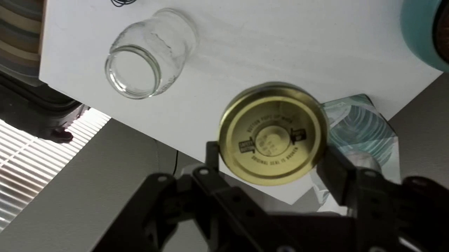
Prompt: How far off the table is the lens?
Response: around 42.0 centimeters

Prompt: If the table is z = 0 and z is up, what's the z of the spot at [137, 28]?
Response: around 13.4 centimeters

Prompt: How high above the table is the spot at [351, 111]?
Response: around 6.1 centimeters

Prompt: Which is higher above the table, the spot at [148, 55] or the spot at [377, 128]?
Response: the spot at [148, 55]

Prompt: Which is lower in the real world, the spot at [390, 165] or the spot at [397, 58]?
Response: the spot at [397, 58]

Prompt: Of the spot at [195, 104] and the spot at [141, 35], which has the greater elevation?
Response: the spot at [141, 35]

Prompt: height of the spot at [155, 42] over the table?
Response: around 14.7 centimeters

